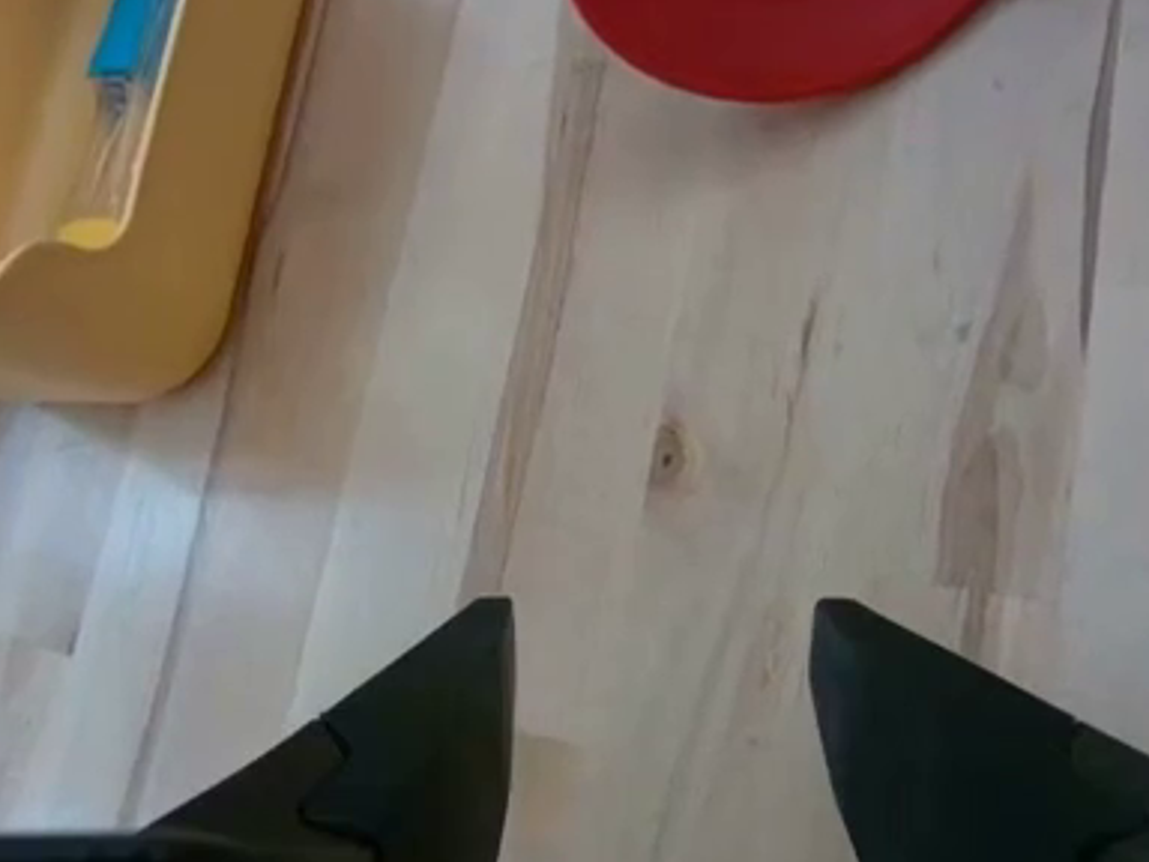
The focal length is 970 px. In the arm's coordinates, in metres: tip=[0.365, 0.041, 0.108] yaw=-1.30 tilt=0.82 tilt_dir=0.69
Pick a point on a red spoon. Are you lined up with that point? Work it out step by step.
Red spoon: at (758, 10)
Going straight down, the gripper lands at: (827, 732)
Error right in the picture ≈ 0.006 m (measured parallel to the ground, though from here the point appears left of the landing spot)
Error up in the picture ≈ 0.154 m
Picture right, in the arm's axes = (cos(yaw), sin(yaw)) = (cos(-1.30), sin(-1.30)) = (0.267, -0.964)
Picture up, in the arm's axes = (-sin(yaw), cos(yaw)) = (0.964, 0.267)
Move = error right * picture right + error up * picture up = 0.006 * (0.267, -0.964) + 0.154 * (0.964, 0.267) = (0.150, 0.035) m
Target = tip + move = (0.365, 0.041) + (0.150, 0.035) = (0.515, 0.076) m
Length of the move = sqrt(0.150^2 + 0.035^2) = 0.154 m
Lined up (within 0.02 m)? 0.154 >= 0.02, so no
